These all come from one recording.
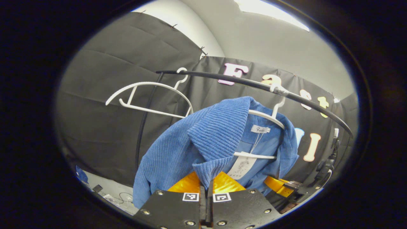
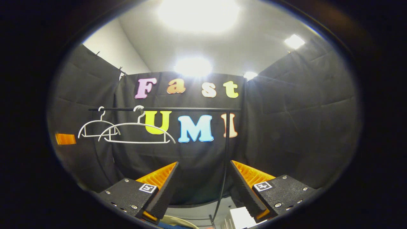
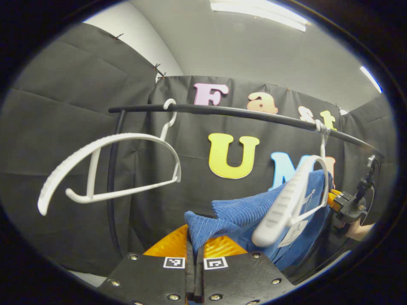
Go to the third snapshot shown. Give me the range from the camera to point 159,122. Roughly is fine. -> 891 millimeters
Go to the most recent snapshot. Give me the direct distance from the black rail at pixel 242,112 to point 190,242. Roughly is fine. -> 225 millimeters
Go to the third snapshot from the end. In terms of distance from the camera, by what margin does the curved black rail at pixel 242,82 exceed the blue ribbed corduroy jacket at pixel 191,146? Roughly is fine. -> 98 millimeters
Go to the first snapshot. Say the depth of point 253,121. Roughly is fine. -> 190 millimeters
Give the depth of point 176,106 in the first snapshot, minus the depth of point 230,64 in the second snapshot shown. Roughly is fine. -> -1438 millimeters
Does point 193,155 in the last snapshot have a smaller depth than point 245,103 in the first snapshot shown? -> no
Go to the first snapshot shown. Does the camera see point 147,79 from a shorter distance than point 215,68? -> yes
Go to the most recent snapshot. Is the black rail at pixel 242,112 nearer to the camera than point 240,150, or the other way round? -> the black rail at pixel 242,112
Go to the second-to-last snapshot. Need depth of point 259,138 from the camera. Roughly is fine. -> 1002 millimeters
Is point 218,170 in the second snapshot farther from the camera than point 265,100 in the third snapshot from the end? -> yes
